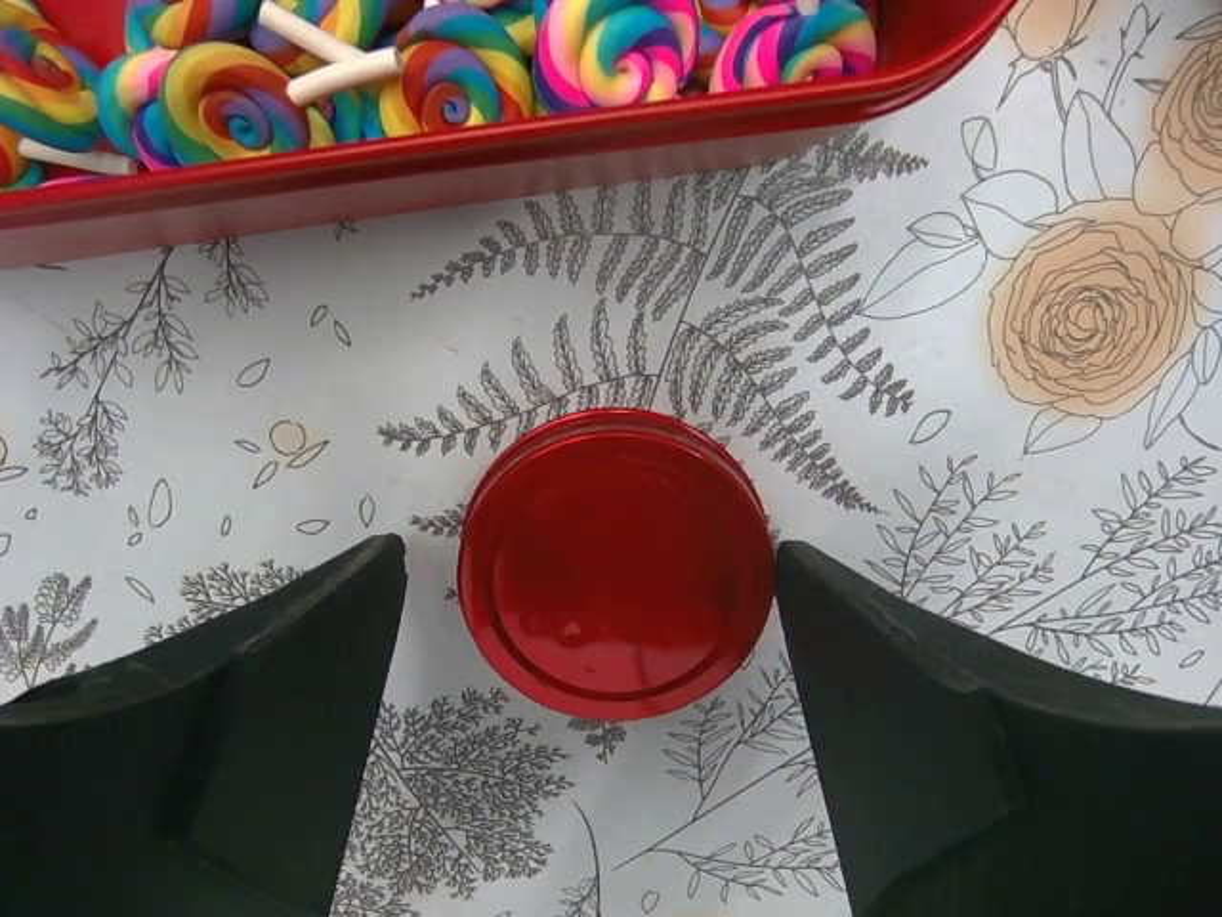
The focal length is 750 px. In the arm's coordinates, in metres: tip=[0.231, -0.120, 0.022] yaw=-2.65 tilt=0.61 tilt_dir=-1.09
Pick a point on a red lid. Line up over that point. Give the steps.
Red lid: at (617, 553)
Going straight down, the gripper lands at: (589, 556)
Gap right in the picture ≈ 0.005 m
Gap up in the picture ≈ 0.005 m
Picture right, in the arm's axes = (cos(yaw), sin(yaw)) = (cos(-2.65), sin(-2.65)) = (-0.882, -0.472)
Picture up, in the arm's axes = (-sin(yaw), cos(yaw)) = (0.472, -0.882)
Move = gap right · picture right + gap up · picture up = 0.005 · (-0.882, -0.472) + 0.005 · (0.472, -0.882) = (-0.002, -0.007) m
Goal = tip + move = (0.231, -0.120) + (-0.002, -0.007) = (0.229, -0.127) m
Length of the move = √((-0.002)² + (-0.007)²) = 0.007 m
Lined up before the move (within 0.02 m)? 0.007 < 0.02, so yes
